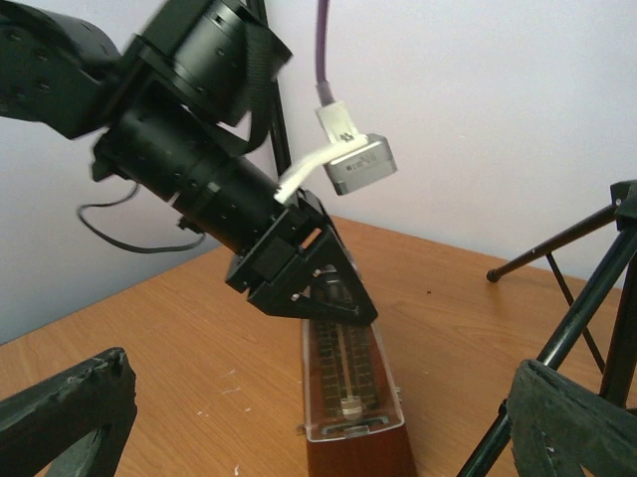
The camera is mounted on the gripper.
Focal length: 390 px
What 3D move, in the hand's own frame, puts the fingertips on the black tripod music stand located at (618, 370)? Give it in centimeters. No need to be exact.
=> 24 to the right, 17 down and 16 forward
